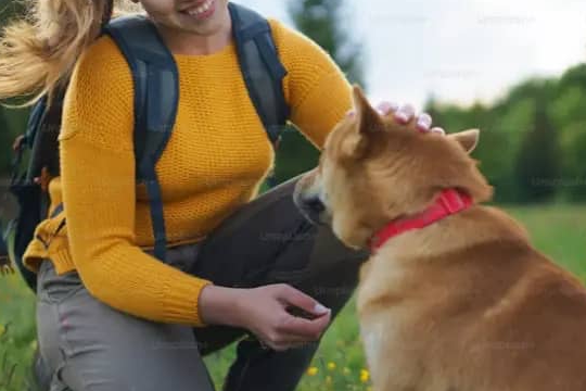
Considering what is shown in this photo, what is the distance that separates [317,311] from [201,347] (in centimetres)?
83

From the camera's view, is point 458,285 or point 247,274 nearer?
point 458,285

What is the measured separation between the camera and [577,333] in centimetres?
262

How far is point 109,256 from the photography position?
11.0 ft

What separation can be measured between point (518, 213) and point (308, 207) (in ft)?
61.1

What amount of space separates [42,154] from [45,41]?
0.48 metres

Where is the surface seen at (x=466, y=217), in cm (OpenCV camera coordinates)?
(53, 7, 289)

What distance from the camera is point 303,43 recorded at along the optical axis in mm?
3797

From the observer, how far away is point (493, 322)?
2711 mm

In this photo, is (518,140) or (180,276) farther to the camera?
(518,140)

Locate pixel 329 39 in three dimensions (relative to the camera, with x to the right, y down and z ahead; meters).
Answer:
(1.10, -4.70, 28.33)

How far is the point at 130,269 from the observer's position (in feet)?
10.9

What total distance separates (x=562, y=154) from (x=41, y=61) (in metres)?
54.3

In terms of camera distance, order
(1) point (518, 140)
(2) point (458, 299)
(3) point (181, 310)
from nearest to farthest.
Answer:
(2) point (458, 299) < (3) point (181, 310) < (1) point (518, 140)

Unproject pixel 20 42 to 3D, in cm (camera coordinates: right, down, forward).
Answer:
(-104, -58, 359)

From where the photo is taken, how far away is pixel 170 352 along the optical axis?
11.4ft

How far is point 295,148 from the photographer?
25.9 m

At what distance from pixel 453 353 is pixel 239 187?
136 cm

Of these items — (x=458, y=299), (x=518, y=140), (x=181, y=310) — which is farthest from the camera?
(x=518, y=140)

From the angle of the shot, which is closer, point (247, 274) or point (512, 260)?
point (512, 260)

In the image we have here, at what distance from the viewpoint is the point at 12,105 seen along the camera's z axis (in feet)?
13.1

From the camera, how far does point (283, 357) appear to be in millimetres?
3873

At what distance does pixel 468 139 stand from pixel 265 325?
95cm
